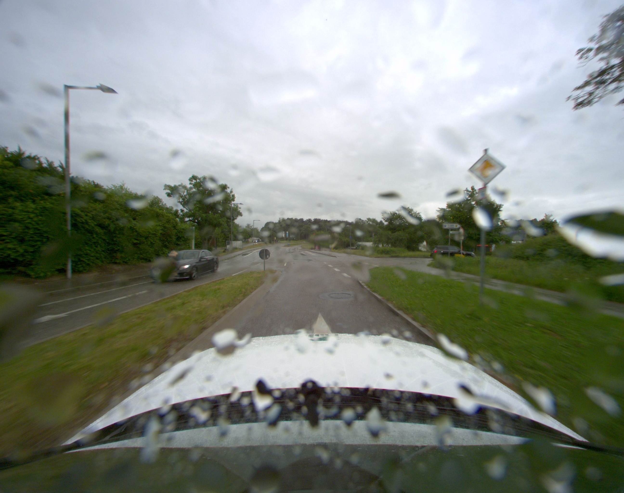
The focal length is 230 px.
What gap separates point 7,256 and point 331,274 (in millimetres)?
12390

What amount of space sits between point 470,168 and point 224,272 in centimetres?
1321

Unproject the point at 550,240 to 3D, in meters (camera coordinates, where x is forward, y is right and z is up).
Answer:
(10.38, 10.39, 0.19)

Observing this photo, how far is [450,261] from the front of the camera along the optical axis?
13.9 metres

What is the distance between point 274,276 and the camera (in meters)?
10.9

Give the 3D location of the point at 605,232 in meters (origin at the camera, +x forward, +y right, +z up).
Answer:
(9.53, 11.80, 0.51)

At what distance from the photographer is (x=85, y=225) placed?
10735 mm

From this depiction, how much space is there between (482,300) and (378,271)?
22.2ft

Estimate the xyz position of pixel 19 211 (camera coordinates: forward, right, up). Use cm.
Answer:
(872, -1109, 122)

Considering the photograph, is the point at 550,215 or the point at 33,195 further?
the point at 550,215

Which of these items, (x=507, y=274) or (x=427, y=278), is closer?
(x=427, y=278)

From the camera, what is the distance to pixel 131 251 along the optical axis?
14.5 metres

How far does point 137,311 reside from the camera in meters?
4.90

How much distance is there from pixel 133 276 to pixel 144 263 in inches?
58.6

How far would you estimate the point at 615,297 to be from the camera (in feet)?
18.4

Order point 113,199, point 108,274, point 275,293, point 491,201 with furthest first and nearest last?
point 491,201 > point 113,199 > point 108,274 > point 275,293

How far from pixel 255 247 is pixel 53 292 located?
63976 millimetres

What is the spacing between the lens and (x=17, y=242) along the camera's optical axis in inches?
332

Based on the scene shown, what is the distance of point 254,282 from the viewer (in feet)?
29.2

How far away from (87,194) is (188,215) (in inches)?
801

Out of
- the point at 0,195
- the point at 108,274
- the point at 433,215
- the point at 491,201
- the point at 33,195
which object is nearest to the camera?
the point at 0,195

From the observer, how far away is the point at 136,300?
686cm

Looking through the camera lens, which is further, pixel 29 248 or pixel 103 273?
pixel 103 273
